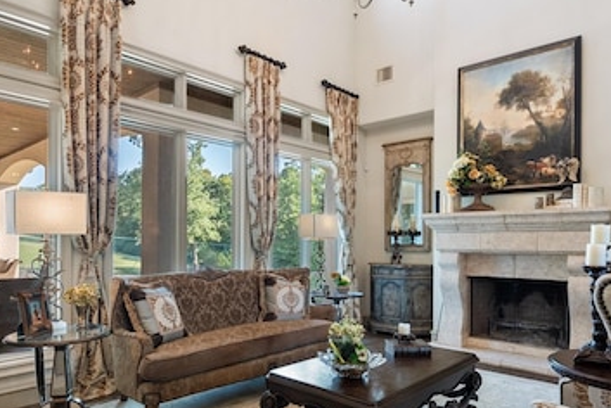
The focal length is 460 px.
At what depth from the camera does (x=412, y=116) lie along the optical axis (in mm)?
6882

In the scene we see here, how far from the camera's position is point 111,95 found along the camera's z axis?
411cm

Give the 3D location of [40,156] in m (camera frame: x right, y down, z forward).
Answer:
(-2.31, -0.40, 3.94)

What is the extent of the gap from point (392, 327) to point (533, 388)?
92.3 inches

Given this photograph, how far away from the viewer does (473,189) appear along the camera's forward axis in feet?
18.3

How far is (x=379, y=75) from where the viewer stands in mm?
7160

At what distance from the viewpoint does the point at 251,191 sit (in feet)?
17.9

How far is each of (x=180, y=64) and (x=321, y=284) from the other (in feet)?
11.7

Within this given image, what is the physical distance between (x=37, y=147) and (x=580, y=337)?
18.3 feet

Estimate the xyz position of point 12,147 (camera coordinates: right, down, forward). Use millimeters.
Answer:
(-2570, -482, 3954)

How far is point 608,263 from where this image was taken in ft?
7.87

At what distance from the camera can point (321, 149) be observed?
6.87 metres

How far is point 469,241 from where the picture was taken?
5.60 meters

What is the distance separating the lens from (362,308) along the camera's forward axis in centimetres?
688

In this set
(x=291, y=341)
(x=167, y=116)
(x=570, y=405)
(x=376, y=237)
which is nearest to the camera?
(x=570, y=405)

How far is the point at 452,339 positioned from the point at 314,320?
6.84 ft

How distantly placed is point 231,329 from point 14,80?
8.96 ft

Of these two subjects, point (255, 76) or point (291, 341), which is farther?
point (255, 76)

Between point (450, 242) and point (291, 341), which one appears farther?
point (450, 242)

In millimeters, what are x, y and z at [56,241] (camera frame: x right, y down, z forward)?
(-2161, 329, 3845)

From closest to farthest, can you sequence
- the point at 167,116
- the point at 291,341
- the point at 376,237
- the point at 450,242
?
the point at 291,341 < the point at 167,116 < the point at 450,242 < the point at 376,237

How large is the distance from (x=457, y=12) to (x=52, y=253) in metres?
5.53
